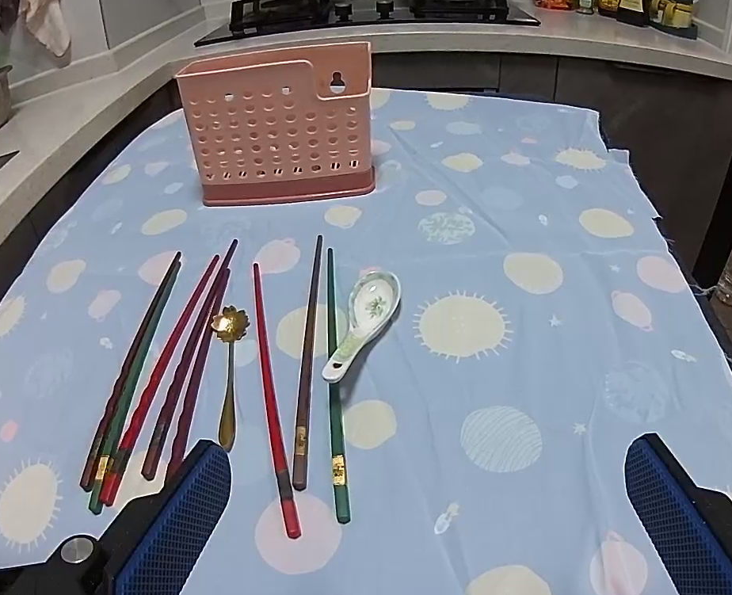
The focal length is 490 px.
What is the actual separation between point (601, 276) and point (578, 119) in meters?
0.356

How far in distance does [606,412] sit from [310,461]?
0.610ft

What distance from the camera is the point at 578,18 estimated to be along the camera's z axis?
3.356 ft

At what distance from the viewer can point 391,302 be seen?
1.189 feet

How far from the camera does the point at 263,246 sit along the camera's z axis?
0.436 m

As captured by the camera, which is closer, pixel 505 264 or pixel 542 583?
pixel 542 583

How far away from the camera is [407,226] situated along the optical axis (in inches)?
17.46

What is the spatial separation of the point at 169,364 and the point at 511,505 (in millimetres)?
252

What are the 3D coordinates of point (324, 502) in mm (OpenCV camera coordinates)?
(-25, 112, 254)

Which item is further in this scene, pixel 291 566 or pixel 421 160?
pixel 421 160

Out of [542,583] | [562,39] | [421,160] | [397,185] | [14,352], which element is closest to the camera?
[542,583]

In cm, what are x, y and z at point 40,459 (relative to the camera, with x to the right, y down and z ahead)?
(-23.6, 11.1, 28.0)

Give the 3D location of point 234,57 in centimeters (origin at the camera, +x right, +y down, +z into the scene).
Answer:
(-14.1, -24.5, 45.2)

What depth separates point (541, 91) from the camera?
2.989 ft

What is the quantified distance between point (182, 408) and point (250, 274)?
0.139 m

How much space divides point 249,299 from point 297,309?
0.044 m

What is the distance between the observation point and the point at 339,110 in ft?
1.438

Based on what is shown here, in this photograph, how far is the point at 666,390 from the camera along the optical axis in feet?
0.927

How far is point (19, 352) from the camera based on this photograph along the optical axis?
364 millimetres

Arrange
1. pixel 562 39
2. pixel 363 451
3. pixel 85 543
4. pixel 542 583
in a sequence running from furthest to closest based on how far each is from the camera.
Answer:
pixel 562 39 → pixel 363 451 → pixel 542 583 → pixel 85 543

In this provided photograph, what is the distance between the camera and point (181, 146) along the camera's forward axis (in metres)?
0.631

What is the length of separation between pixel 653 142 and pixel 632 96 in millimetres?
137

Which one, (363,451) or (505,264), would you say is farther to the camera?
(505,264)
